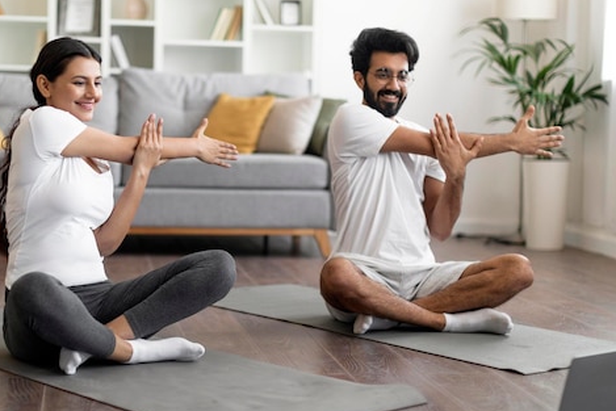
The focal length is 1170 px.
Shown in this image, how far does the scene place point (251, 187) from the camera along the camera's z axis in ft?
18.7

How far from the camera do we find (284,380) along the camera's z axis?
9.26 feet

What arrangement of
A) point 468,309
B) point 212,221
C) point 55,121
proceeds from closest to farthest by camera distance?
point 55,121, point 468,309, point 212,221

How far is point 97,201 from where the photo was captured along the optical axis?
2941 millimetres

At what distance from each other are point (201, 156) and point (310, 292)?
5.30 ft

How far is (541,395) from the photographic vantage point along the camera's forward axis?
2770mm

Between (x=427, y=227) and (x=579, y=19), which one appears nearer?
(x=427, y=227)

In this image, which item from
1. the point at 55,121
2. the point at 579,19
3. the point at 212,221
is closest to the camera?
the point at 55,121

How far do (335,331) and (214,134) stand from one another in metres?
2.62

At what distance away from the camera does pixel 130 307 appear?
2992 millimetres

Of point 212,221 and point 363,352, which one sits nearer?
point 363,352

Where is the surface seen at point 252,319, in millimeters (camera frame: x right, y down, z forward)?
(-180, 374, 3819)

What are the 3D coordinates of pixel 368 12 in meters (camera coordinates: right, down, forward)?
(0.37, -1.19, 7.24)

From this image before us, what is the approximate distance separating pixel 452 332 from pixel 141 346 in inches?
41.0

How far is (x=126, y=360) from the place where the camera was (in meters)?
2.90

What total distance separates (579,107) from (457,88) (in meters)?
0.84

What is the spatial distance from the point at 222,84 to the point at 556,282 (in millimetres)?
2238

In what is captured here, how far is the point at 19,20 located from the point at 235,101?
157 centimetres

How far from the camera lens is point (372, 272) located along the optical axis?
346 centimetres

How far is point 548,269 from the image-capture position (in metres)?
5.48

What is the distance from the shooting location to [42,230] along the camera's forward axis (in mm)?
2859

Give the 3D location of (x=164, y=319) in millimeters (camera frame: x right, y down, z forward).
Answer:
(-366, 292, 2987)

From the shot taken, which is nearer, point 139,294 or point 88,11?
point 139,294
